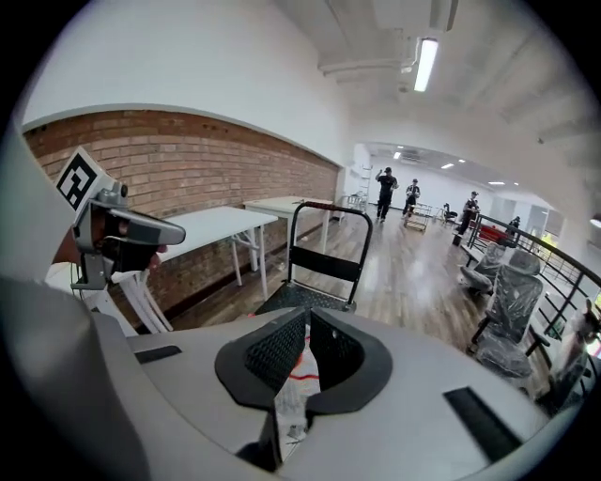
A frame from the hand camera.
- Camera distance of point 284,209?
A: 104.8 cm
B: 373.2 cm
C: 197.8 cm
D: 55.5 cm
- A
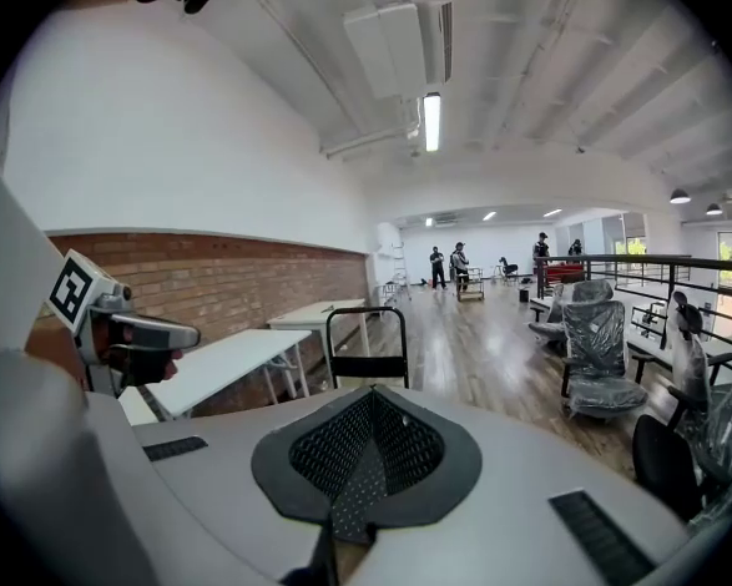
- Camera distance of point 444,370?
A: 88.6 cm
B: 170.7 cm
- B
